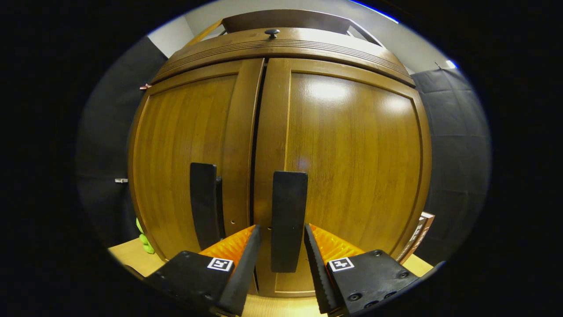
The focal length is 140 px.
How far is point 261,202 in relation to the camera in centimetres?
14.8

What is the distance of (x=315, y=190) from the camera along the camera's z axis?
0.496ft

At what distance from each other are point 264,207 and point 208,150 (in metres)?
0.101

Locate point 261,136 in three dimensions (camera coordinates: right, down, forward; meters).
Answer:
(-0.024, -0.032, 0.151)

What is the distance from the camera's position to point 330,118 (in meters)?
0.150

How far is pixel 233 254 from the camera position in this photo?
7.8cm

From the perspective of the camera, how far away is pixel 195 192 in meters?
0.117

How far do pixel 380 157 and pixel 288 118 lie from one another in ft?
0.414

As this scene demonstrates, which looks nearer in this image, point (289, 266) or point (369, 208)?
point (289, 266)

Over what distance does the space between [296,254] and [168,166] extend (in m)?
0.208

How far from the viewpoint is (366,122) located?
5.79 inches

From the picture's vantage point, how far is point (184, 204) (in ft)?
0.504

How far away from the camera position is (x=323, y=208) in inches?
5.95

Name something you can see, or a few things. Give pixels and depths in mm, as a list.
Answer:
- black vertical handle [288, 211]: 117 mm

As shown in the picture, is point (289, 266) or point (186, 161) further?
point (186, 161)

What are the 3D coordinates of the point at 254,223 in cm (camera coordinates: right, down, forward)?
(-3.2, 8.1, 14.8)

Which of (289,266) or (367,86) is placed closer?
(289,266)

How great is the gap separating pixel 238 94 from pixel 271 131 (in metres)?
0.071
